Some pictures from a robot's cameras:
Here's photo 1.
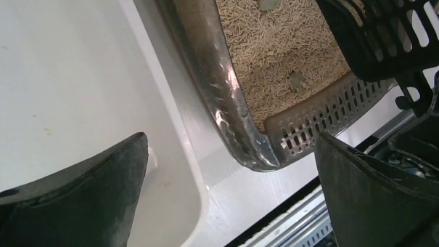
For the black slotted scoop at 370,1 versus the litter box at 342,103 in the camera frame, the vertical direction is up.
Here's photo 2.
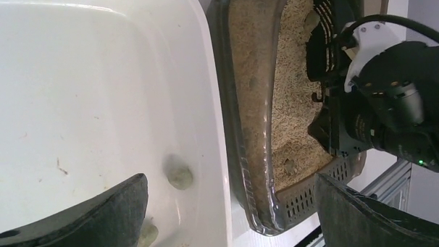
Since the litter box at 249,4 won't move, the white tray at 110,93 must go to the right in the image to meet it.
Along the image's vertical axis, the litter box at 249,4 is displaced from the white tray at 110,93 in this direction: up.
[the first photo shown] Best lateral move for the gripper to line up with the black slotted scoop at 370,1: right.
